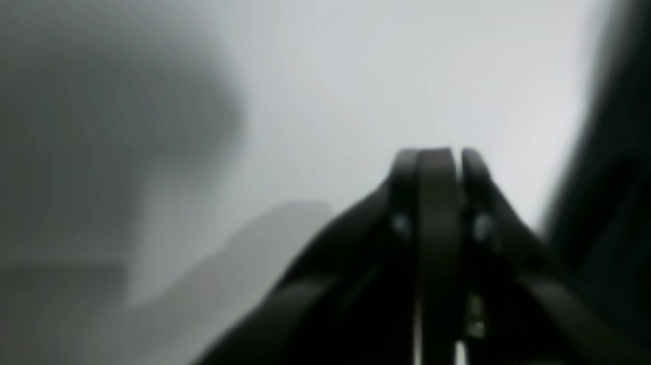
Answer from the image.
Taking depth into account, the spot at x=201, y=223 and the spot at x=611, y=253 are 136 millimetres apart.
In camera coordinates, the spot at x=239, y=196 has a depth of 182 millimetres.
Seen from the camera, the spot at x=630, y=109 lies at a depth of 165 millimetres.
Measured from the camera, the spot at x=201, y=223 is 184 millimetres away.
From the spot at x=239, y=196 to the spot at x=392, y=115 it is 56 millimetres.
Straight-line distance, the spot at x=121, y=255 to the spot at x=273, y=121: 64 millimetres.
